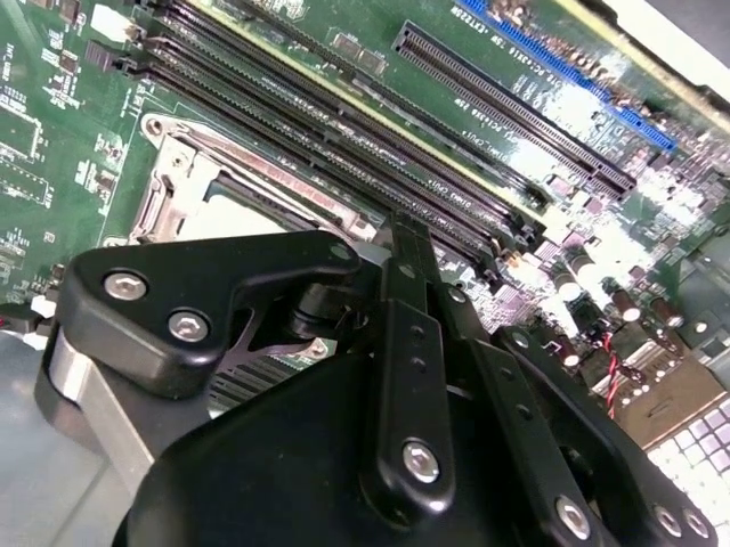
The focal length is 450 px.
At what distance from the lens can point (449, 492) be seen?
0.203 ft

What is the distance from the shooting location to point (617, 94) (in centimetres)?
11.6

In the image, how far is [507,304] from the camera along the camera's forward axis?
7.16 inches

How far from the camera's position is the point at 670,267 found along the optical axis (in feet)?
0.552

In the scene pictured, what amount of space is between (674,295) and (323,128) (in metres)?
0.147

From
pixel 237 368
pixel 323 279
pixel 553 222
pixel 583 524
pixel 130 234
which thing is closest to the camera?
pixel 583 524

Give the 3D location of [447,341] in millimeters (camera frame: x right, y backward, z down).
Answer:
(20, -110, 17)

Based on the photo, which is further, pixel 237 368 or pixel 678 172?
pixel 237 368

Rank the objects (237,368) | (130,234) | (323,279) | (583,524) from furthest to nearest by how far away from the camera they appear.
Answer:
(237,368), (130,234), (323,279), (583,524)

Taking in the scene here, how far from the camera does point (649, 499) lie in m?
0.082

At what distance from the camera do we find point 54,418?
79mm

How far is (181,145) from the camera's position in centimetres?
15.4

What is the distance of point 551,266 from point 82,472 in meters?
0.199

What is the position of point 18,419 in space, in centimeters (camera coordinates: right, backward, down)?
(-13.7, -17.7, 5.9)

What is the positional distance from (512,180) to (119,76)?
0.137m

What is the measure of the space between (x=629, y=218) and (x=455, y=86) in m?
0.080

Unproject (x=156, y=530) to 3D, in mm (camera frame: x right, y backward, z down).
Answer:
(-23, -49, 29)

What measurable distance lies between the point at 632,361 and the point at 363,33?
15.3 centimetres

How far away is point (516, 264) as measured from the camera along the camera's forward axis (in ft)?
0.511

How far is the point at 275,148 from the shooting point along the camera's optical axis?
15.5cm

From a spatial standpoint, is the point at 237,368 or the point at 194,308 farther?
the point at 237,368

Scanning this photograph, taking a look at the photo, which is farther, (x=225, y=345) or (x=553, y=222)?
(x=553, y=222)

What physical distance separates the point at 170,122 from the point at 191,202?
0.028 m
